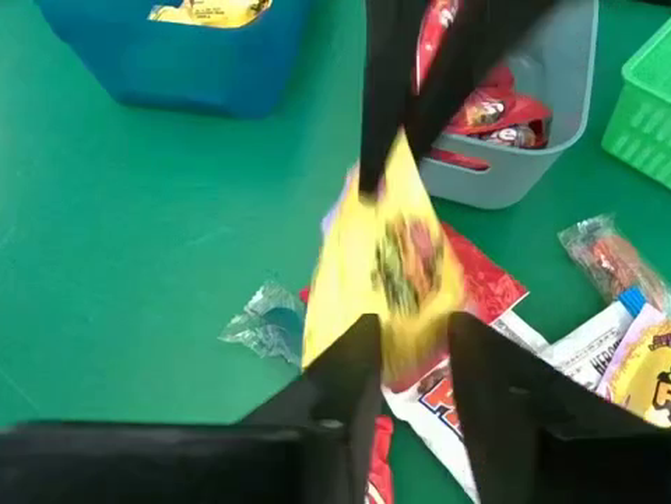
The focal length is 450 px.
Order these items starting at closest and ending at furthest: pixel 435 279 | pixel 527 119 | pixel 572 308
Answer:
1. pixel 435 279
2. pixel 572 308
3. pixel 527 119

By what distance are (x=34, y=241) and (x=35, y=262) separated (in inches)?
0.53

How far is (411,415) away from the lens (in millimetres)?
183

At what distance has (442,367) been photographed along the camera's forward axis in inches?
7.61

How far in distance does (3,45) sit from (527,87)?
14.01 inches

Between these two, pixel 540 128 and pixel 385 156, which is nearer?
pixel 385 156

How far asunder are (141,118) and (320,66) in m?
0.119

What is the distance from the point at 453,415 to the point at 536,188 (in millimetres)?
140

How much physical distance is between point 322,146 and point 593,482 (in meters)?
0.245

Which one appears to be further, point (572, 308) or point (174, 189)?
point (174, 189)

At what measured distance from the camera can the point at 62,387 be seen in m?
0.205

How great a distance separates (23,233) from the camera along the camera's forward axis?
0.808 feet

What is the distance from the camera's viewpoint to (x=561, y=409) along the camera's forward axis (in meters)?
0.059

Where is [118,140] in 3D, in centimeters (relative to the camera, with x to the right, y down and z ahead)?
(-13.0, -6.7, 27.7)

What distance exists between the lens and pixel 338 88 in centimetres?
29.4

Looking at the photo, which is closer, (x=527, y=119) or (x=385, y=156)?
(x=385, y=156)

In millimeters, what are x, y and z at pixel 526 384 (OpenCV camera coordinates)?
(29, 20, 67)

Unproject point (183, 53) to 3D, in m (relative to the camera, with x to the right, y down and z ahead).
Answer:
(-0.080, -0.105, 0.243)

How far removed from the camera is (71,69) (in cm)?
30.9

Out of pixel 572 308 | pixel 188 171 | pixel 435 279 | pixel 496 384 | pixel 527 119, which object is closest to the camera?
pixel 496 384

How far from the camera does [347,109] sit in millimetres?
285

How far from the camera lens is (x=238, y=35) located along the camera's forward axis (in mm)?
228

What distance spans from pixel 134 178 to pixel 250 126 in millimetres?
74
